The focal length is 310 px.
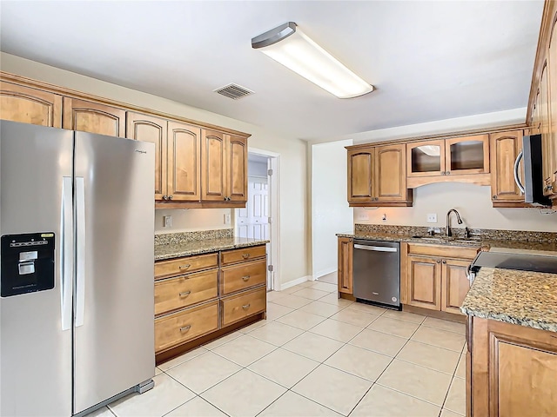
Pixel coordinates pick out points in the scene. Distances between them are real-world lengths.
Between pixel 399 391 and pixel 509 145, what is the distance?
9.14ft

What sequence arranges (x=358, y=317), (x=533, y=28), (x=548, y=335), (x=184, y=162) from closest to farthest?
(x=548, y=335), (x=533, y=28), (x=184, y=162), (x=358, y=317)

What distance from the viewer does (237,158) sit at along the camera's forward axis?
3506mm

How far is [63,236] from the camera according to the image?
1.78 m

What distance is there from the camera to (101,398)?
1966 mm

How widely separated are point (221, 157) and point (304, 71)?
1285 mm

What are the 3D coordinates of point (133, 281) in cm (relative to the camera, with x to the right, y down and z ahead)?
(-98, 49, 211)

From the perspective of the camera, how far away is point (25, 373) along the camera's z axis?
5.49 ft

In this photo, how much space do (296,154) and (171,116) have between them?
8.50 ft

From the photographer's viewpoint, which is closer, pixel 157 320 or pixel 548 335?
pixel 548 335

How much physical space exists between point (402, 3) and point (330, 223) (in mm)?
4462

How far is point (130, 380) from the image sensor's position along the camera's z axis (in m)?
2.11

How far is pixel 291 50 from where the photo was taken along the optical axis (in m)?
2.17

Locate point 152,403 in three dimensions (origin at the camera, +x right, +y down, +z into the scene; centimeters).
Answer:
(-83, 129, 206)

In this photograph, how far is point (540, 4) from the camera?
172cm

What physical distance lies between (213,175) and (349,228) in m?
3.62

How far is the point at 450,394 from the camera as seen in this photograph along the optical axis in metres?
2.13

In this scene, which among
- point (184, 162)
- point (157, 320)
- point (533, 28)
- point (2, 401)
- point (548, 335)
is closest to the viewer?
point (548, 335)

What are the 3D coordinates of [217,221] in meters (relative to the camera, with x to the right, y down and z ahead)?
(-0.74, 0.16, 3.75)

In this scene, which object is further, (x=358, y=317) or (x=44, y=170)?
(x=358, y=317)

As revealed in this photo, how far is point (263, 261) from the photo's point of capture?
3.51m

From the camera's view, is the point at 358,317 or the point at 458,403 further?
the point at 358,317

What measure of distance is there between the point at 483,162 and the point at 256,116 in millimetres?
2687
